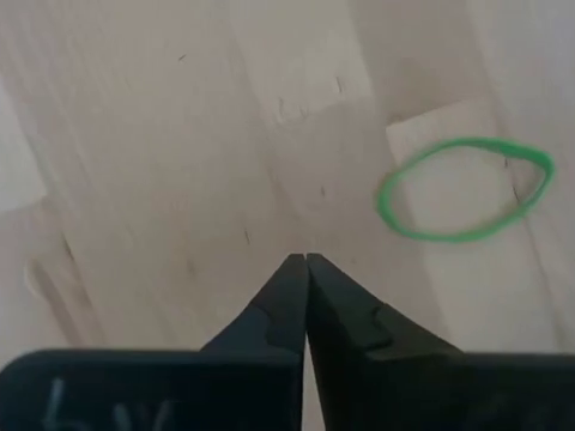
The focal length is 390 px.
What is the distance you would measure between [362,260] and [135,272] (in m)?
0.09

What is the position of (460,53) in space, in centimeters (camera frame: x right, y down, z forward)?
(7.1, -6.7, 16.2)

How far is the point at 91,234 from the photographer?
155mm

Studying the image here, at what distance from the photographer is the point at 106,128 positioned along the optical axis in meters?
0.15

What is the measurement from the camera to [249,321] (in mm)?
67

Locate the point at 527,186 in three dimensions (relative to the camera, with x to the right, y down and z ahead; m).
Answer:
(0.100, -0.012, 0.168)

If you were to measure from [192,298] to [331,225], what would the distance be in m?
0.07

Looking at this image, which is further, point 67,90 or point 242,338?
point 67,90

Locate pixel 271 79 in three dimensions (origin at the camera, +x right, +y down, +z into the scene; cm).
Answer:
(-0.7, -5.5, 15.7)

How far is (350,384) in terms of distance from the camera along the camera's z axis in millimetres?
66

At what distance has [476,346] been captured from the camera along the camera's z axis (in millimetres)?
170

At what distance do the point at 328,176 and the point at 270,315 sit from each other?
0.326 ft

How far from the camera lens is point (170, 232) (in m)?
0.16

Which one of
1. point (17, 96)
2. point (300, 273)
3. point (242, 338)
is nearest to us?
point (242, 338)

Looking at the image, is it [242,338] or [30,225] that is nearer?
[242,338]

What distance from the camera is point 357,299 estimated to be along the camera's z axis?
7.8 centimetres

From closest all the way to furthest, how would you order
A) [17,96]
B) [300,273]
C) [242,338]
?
[242,338] → [300,273] → [17,96]

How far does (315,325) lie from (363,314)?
2.0 centimetres

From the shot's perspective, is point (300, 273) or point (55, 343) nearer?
point (300, 273)

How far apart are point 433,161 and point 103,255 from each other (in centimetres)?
14.2

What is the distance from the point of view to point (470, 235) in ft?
0.55

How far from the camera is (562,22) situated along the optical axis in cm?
16.5
